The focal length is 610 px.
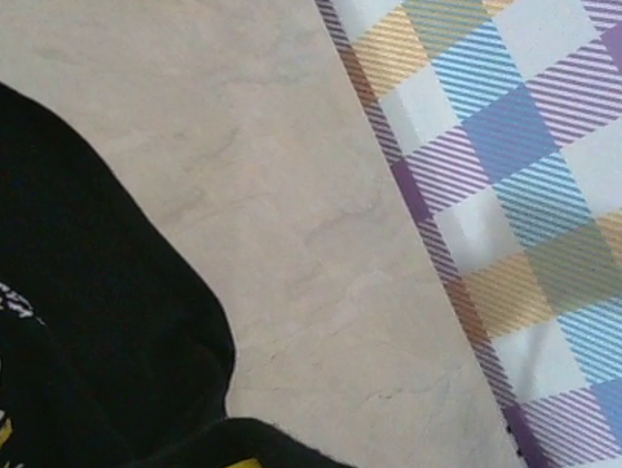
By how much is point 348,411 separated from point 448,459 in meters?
0.143

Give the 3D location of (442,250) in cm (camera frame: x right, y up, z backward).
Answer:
(17.1, -2.3, -80.6)

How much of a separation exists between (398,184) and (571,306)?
262 millimetres

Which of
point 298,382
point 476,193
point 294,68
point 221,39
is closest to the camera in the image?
point 298,382

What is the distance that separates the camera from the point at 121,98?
486 millimetres

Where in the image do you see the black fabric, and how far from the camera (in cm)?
(298, 461), 8.4 cm

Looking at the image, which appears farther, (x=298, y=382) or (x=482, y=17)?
(x=482, y=17)

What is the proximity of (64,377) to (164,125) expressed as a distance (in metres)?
0.255

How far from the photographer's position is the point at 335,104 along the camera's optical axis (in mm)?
728

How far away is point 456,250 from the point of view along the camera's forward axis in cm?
79.8

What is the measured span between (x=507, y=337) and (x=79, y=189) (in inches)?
22.20

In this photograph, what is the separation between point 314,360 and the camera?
51.8 cm

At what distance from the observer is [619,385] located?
69.8cm

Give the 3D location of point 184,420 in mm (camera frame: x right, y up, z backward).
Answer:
(-79, -117, -371)

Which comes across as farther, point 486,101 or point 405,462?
point 486,101

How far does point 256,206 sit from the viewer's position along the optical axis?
0.549 meters

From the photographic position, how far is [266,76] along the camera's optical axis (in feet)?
2.121

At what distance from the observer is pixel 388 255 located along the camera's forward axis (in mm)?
671
